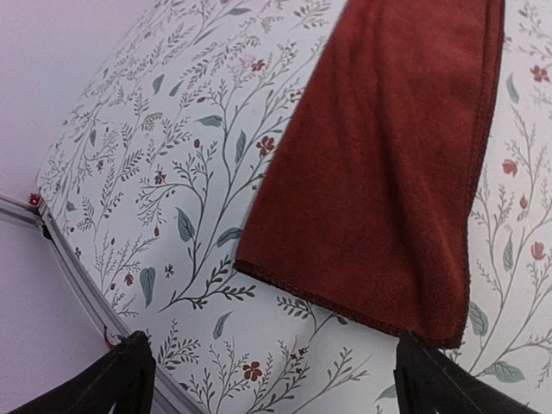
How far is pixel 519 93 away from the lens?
156mm

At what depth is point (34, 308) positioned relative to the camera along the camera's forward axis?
241 millimetres

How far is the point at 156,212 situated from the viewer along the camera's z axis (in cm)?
24.4

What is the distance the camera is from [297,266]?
17.1 cm

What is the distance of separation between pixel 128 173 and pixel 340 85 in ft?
0.72

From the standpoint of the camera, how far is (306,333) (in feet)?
0.55

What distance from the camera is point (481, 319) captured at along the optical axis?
0.13 metres

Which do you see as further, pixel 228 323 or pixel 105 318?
pixel 105 318

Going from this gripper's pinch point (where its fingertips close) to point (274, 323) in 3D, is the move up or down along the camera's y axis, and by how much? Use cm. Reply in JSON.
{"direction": "down", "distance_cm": 2.6}

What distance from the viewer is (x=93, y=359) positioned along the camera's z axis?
0.794 ft

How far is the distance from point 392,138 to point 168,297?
20.1cm

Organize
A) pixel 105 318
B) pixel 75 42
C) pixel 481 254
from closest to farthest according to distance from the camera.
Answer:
pixel 481 254
pixel 105 318
pixel 75 42

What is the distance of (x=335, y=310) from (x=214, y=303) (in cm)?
8.9

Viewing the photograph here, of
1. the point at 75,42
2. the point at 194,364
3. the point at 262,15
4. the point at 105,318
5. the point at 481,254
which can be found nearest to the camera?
the point at 481,254

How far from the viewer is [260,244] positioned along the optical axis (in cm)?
18.2

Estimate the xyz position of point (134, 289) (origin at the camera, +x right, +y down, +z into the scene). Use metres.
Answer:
(-0.121, 0.076, 0.230)

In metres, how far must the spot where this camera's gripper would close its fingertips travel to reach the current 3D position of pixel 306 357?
0.09

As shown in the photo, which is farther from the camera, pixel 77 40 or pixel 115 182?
pixel 77 40

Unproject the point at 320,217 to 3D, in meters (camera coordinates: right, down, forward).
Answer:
(0.029, 0.009, 0.182)

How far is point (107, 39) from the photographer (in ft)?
1.29

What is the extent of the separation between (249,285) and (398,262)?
97 mm

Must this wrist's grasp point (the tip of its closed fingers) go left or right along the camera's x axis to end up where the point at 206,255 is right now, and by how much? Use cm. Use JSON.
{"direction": "left", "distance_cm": 5.0}

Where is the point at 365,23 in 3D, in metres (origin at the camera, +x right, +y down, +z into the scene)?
(0.080, -0.157, 0.217)

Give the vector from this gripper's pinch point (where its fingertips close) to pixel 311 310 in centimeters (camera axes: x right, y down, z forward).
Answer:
(2.3, 1.5, 7.9)

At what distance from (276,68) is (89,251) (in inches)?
10.37

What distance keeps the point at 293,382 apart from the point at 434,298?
100 mm

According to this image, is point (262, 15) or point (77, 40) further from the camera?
point (77, 40)
